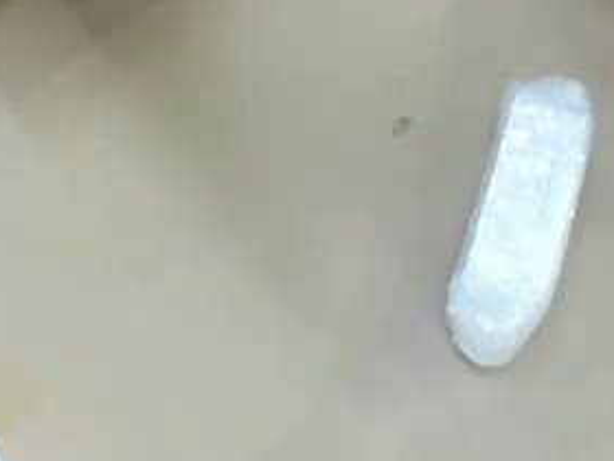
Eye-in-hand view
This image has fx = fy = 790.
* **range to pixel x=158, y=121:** 57 centimetres.
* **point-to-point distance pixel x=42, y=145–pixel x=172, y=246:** 14 centimetres.
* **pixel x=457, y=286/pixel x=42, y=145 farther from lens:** Pixel x=42, y=145.
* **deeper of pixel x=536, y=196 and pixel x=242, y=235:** Pixel x=242, y=235.
